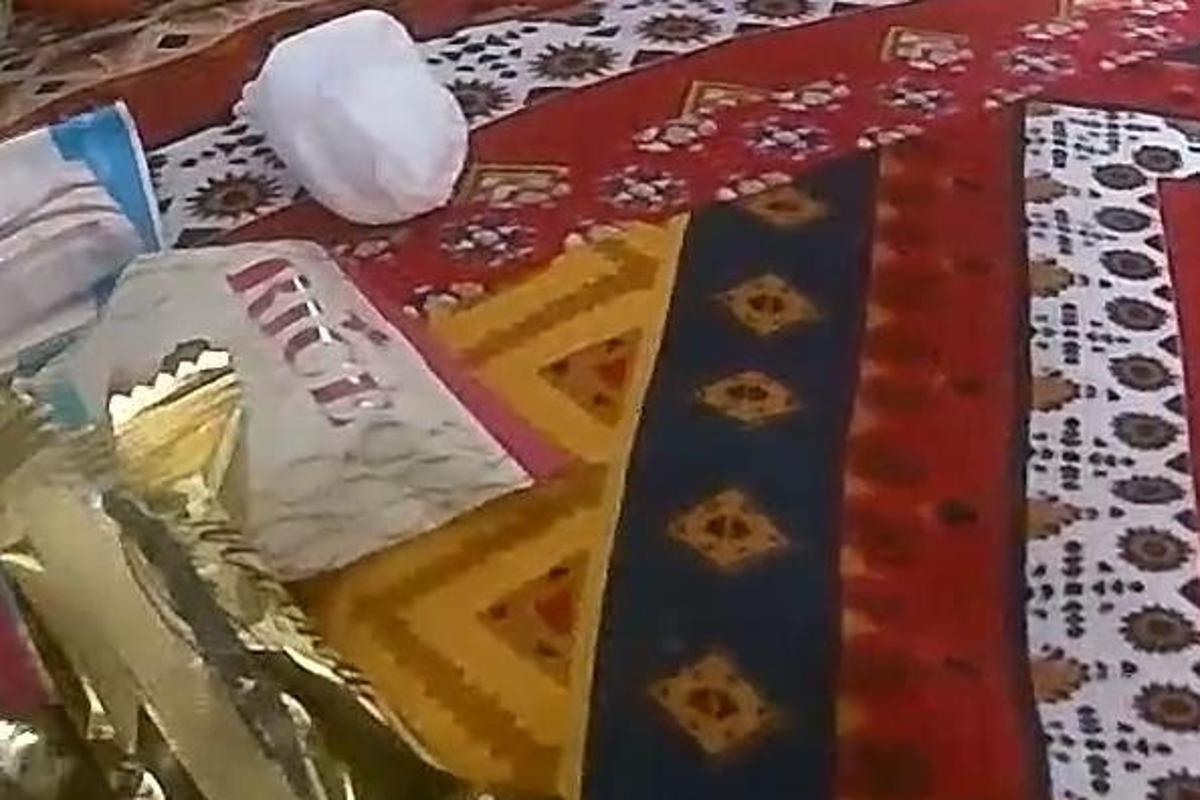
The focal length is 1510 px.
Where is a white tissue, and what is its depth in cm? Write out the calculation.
Pixel: (348, 100)
Opposite edges: (297, 179), (426, 65)
Apparent size = sqrt((426 - 297)^2 + (179 - 65)^2) = 172 px
Real size: about 2.9 cm
Distance from the camera = focal length * real size / apparent size = 1510 * 2.9 / 172 = 25.5 cm
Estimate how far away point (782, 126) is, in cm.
27.7
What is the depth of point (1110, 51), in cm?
29.9
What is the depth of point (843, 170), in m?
0.268
